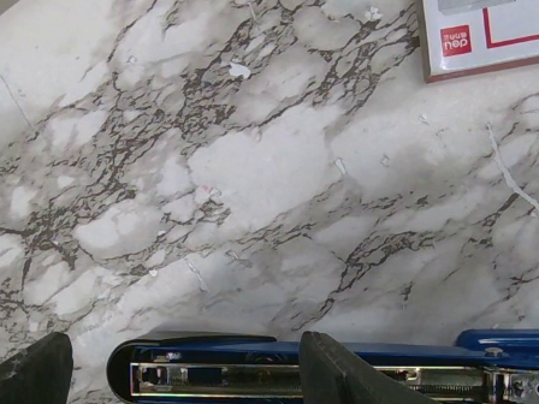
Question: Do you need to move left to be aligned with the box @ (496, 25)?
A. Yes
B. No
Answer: B. No

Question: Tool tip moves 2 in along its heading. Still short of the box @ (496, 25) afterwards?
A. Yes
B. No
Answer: A. Yes

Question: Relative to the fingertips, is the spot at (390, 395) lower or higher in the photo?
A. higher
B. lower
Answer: B. lower

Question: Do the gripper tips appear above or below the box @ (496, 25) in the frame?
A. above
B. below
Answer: B. below

